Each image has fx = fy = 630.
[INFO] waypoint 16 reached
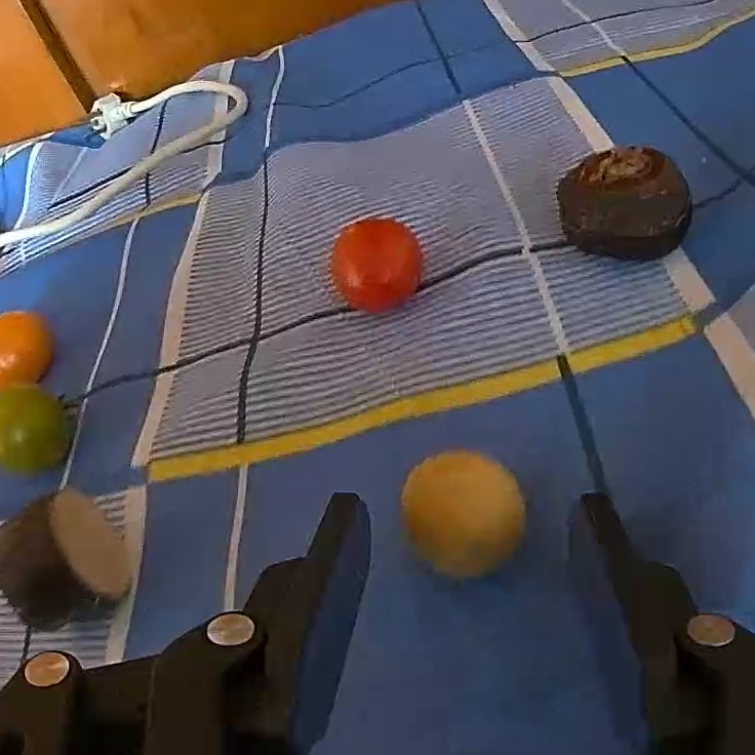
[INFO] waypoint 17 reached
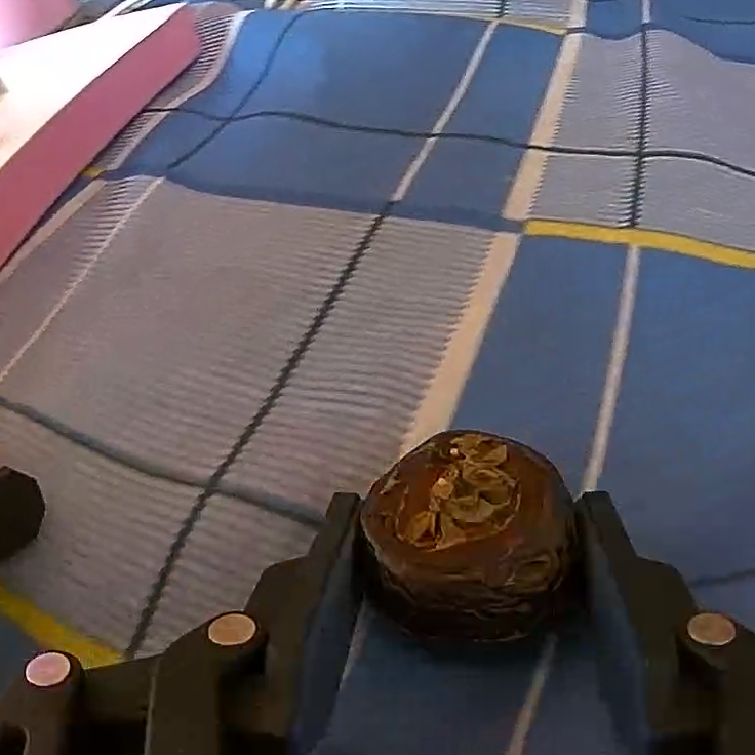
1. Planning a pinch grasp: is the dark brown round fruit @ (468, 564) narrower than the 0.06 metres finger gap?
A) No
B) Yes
B
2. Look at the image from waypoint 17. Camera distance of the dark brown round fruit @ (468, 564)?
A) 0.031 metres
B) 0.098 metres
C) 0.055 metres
B
